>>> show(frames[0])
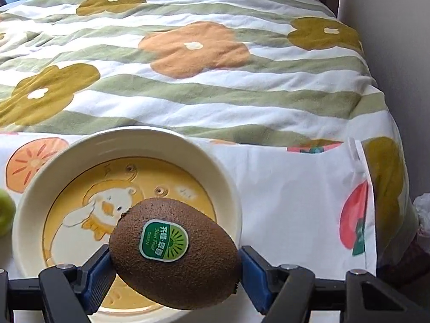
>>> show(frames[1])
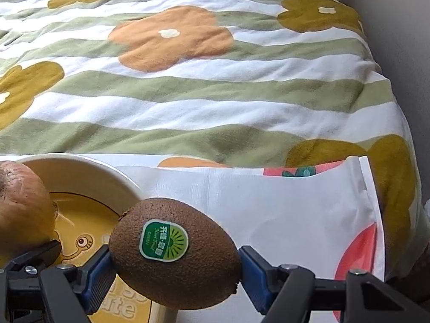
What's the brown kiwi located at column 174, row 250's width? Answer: About 5.7 centimetres
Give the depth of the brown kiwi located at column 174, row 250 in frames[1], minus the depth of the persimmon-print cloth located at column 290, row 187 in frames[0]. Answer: -18.6 centimetres
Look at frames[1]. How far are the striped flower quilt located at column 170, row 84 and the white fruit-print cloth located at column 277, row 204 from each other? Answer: About 42.5 centimetres
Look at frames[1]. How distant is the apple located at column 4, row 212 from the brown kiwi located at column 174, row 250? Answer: About 11.6 centimetres
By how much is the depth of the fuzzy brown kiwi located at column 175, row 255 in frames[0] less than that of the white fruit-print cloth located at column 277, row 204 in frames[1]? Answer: 10.8 centimetres
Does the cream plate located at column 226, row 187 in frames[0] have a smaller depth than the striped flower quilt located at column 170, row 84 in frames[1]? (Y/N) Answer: Y
